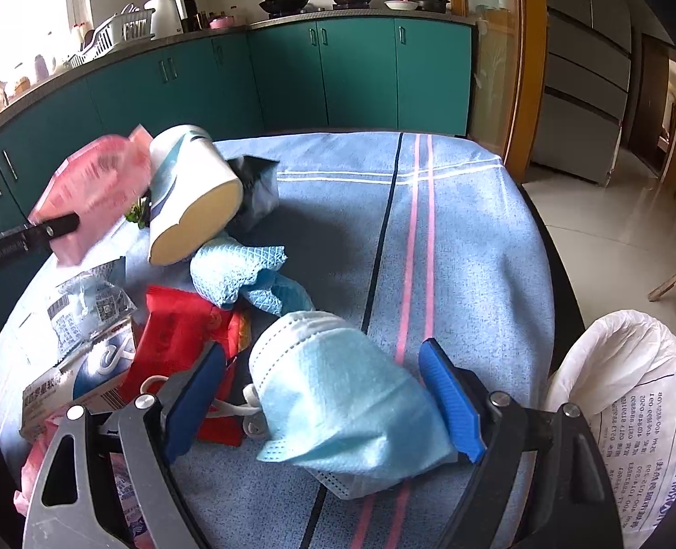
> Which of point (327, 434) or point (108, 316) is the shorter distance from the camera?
point (327, 434)
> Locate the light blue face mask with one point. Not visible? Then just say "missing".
(351, 391)
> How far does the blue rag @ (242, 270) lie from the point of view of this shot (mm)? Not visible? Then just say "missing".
134
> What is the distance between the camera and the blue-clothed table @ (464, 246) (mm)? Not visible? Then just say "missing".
179
